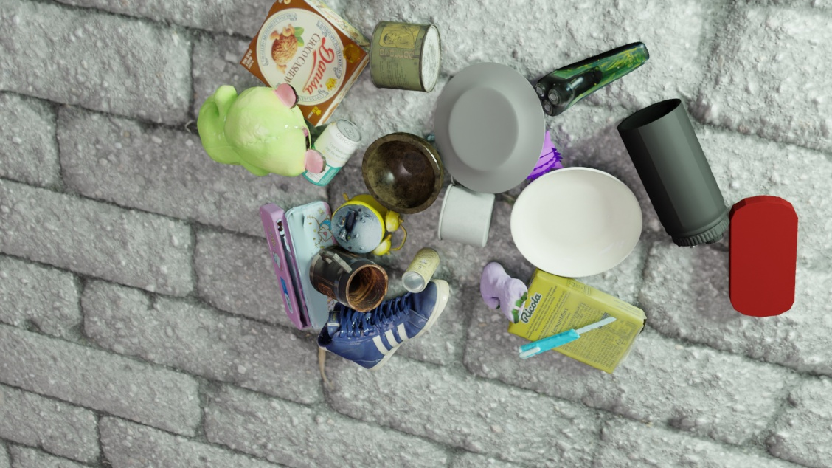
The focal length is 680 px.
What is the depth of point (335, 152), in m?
0.98
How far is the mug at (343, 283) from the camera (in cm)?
103.2
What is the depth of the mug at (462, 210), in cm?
98.1
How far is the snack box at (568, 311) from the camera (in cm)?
102.7
